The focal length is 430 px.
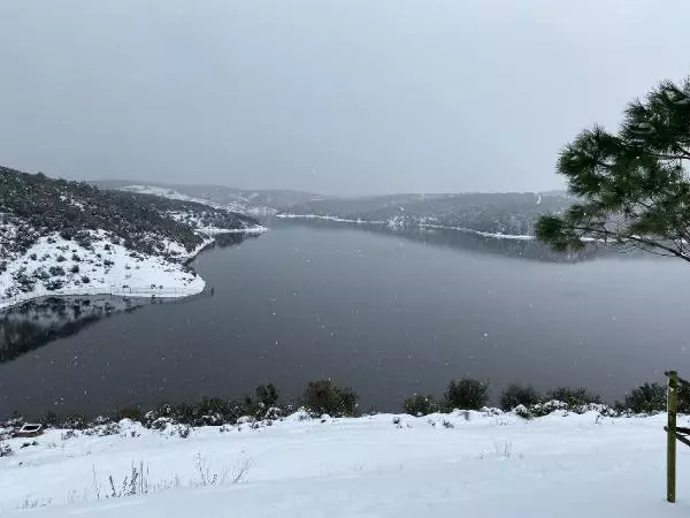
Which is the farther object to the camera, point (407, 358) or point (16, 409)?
point (407, 358)

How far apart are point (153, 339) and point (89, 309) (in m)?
21.0

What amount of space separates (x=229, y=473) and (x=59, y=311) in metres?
64.8

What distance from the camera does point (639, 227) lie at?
6535mm

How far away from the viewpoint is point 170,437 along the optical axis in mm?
15656

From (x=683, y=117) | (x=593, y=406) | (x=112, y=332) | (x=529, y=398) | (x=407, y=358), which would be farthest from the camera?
(x=112, y=332)

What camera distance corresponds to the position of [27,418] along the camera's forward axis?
1150 inches

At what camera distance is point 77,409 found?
3136 cm

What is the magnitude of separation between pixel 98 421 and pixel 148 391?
1236cm

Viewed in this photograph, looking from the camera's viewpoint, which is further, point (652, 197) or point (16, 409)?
point (16, 409)

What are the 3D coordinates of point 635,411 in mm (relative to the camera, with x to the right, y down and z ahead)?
(13863, 7275, 20453)

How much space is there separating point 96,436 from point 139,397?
17.8 meters

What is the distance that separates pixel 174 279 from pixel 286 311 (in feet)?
91.2

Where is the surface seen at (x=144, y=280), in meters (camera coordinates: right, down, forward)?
(-35.60, 3.77, 76.00)

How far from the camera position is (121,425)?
63.7ft

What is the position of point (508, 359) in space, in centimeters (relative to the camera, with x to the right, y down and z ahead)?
(1679, 1031, 4391)

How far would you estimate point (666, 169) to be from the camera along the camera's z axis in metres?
6.28

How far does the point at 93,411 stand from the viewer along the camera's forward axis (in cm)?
3083

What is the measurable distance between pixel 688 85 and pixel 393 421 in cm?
1329

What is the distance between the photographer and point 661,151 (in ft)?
20.3

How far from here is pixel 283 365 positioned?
41.7m

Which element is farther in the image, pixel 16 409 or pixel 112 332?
pixel 112 332

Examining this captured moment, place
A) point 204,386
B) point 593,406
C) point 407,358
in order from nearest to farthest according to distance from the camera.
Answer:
point 593,406 < point 204,386 < point 407,358
